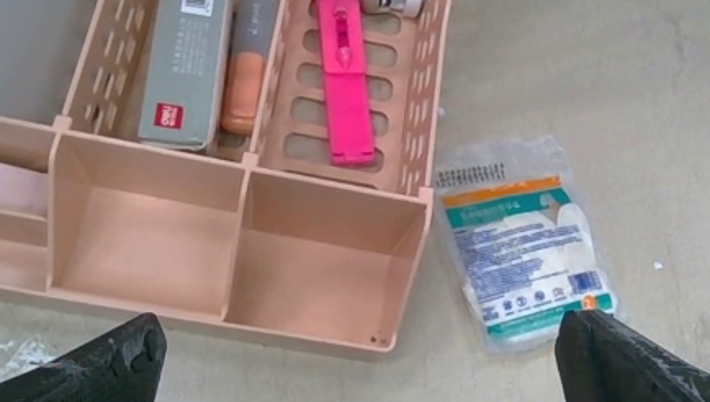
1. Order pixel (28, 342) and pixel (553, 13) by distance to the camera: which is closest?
pixel (28, 342)
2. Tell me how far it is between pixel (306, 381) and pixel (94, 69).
18.5 cm
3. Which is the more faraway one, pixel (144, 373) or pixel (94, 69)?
pixel (94, 69)
